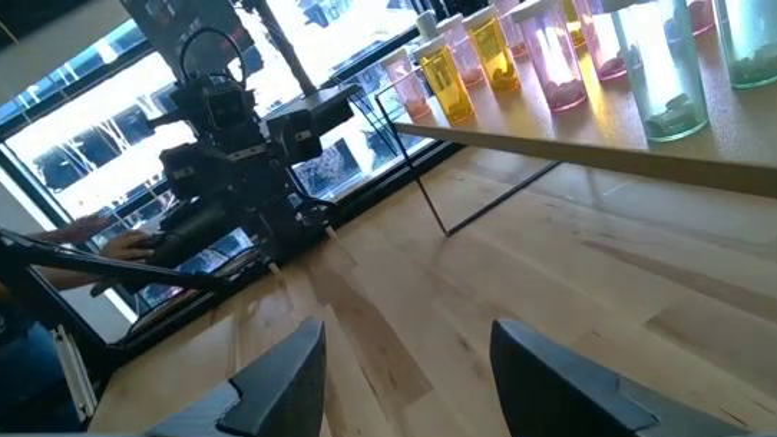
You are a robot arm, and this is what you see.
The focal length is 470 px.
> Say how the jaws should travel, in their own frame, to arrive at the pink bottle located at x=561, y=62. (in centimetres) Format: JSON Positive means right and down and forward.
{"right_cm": 9.4, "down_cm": -6.8, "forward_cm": 18.4}
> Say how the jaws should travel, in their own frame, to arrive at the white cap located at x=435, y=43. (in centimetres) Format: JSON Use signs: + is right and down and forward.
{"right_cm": 3.4, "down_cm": -8.4, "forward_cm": 27.3}
